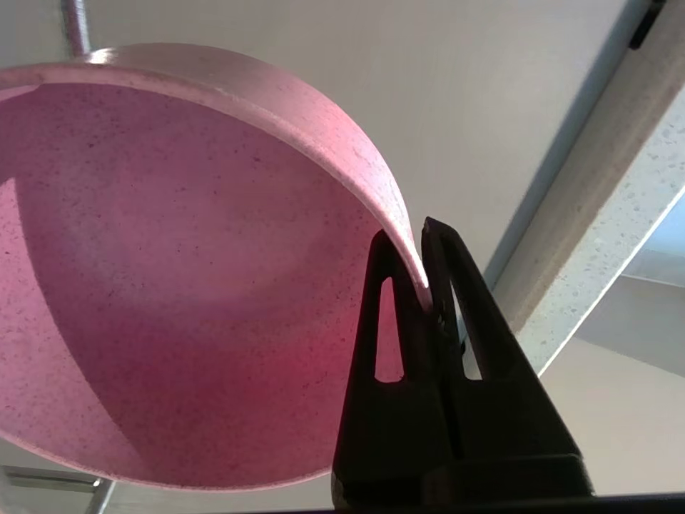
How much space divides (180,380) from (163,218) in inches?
2.39

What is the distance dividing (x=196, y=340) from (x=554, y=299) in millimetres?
218

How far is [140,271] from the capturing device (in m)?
0.182

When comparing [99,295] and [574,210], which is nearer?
[99,295]

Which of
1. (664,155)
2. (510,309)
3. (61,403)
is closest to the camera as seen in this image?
(61,403)

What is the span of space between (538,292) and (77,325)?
0.823ft

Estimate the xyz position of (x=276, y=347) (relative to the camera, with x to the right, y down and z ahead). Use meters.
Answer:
(-0.026, 0.036, 0.188)

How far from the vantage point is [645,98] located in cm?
21.9

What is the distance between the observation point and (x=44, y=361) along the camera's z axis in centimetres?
15.7

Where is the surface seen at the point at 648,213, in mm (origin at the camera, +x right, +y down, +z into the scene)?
(171, -24, 244)

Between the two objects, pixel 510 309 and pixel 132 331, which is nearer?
pixel 132 331

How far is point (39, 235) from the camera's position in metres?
0.157

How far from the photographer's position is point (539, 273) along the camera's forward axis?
28.7cm

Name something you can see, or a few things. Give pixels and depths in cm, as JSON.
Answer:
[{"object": "bowl", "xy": [138, 285], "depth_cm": 18.3}]

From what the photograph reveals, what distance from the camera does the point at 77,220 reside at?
0.539ft

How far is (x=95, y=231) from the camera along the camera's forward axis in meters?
0.169

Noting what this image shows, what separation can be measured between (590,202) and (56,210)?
0.250 metres

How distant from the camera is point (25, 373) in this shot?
0.495ft
